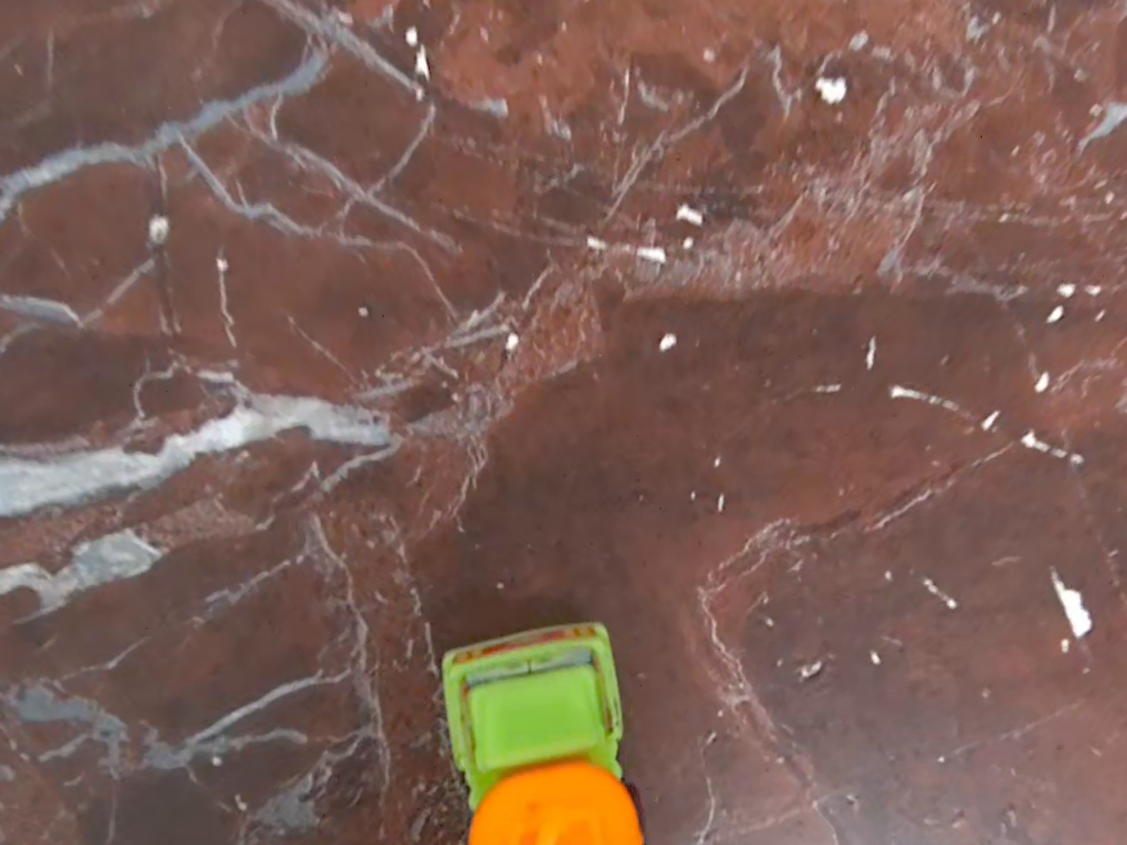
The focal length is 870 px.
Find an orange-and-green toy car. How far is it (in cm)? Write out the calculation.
Location: (532, 688)
Opposite edges: (472, 824), (633, 801)
Size in the image = sqrt((633 - 472)**2 + (824 - 801)**2) = 163 px
True size ~ 2.4 cm
Distance from the camera = focal length * true size / size in the image = 870 * 2.4 / 163 = 12.8 cm
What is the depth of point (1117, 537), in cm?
18.1
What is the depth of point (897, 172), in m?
0.18
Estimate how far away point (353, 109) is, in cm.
17.1
